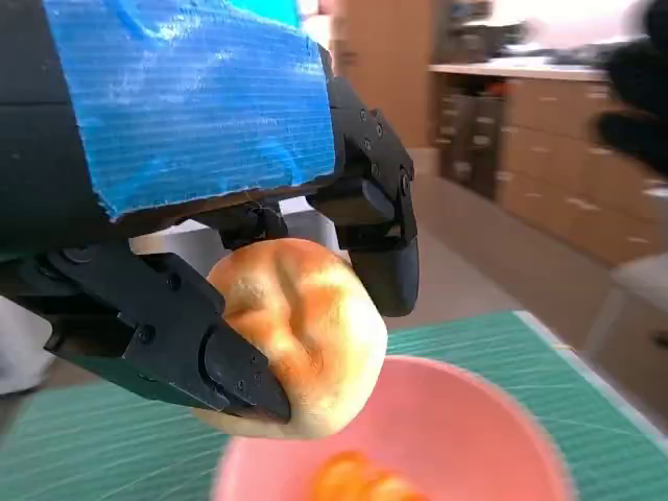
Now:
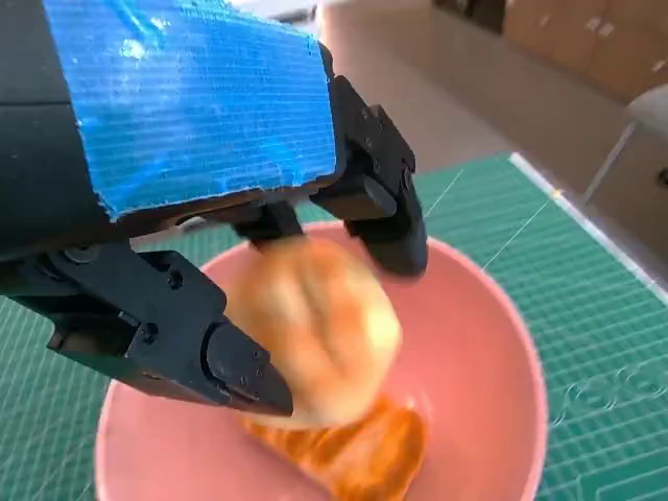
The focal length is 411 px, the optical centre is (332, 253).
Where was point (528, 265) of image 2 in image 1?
[538, 408]
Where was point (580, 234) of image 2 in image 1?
[580, 384]
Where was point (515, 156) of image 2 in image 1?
[522, 312]
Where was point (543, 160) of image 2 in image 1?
[542, 315]
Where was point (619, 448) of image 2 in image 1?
out of view
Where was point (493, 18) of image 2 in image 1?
[486, 188]
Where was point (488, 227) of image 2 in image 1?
[501, 372]
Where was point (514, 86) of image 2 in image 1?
[510, 246]
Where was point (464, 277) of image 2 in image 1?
[489, 408]
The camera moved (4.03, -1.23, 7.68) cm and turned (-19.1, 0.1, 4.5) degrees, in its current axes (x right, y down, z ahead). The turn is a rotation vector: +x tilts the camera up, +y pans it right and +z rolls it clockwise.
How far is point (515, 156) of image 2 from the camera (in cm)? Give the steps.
Match in image 1: (522, 312)
Lens distortion: small
Corrected for the turn = (522, 312) rotated by (19.1, -0.1, -4.5) degrees = (522, 158)
Shift in x = 522 - 515 = 7 px, too small to triangulate
Estimated depth ≈ 44.2 cm
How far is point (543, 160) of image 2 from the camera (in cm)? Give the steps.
Match in image 1: (542, 315)
Lens distortion: small
Corrected for the turn = (542, 315) rotated by (19.1, -0.1, -4.5) degrees = (542, 160)
Shift in x = 542 - 543 = -1 px, too small to triangulate
Estimated depth ≈ 159.8 cm
